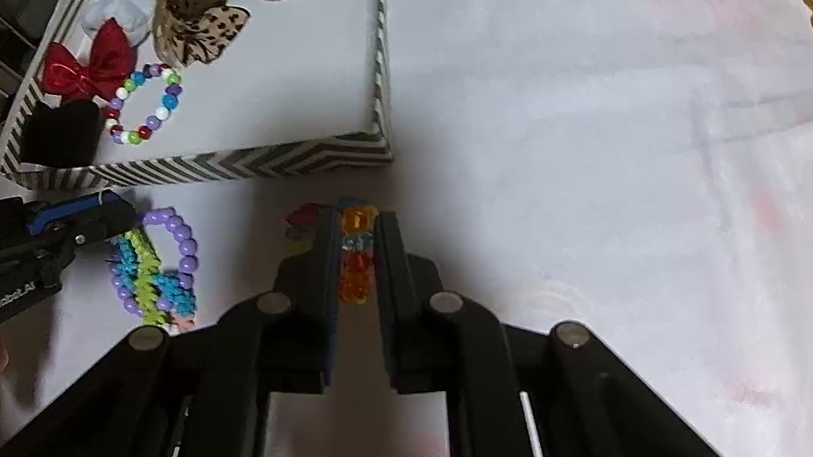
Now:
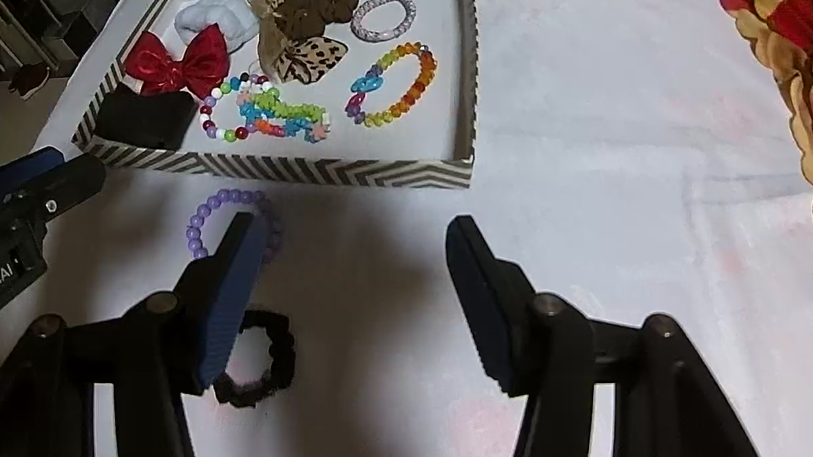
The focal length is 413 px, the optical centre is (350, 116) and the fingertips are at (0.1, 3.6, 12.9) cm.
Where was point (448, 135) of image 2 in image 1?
[362, 95]
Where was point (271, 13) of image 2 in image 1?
out of view
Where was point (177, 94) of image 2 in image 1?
[87, 102]
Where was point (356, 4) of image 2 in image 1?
out of view
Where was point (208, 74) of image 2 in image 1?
[113, 73]
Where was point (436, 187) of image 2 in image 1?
[350, 167]
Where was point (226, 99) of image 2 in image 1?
[132, 98]
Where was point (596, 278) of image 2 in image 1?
[582, 262]
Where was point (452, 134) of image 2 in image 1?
[366, 93]
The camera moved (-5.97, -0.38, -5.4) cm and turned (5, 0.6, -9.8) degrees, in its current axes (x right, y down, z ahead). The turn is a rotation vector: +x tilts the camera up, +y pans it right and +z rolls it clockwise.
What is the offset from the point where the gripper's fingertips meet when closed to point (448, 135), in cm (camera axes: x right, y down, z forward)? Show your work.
Match in image 1: (362, 95)
Lens distortion: small
Corrected for the turn = (362, 95) rotated by (-5, -0.6, 9.8) degrees = (358, 133)
Parallax in x = 358 - 448 = -90 px
Pixels from centre = 358 - 350 = 8 px
Depth = (focal length · move right - pixels from centre · move ahead) / parallax = (413 · (-5.97) - 8 · (-5.4)) / (-90) = (-2465.61 - (-43.2)) / (-90) = -2422.41 / (-90) = 26.9 cm
Right of the camera ≈ 6.6 cm
Down from the camera ≈ 1.2 cm
Offset = (right, down, depth) - fingertips = (6.6, 1.2, 26.9) - (0.1, 3.6, 12.9) = (6.5, -2.4, 14.0) cm
Between the fingers? no
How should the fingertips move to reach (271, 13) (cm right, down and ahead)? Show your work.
Match in image 1: out of view, so can't triangulate
Depth ≈ 34.3 cm
Right of the camera ≈ -6.8 cm
Down from the camera ≈ -8.9 cm
Offset = (right, down, depth) - fingertips = (-6.8, -8.9, 34.3) - (0.1, 3.6, 12.9) = (-6.9, -12.5, 21.4) cm
Between the fingers? no
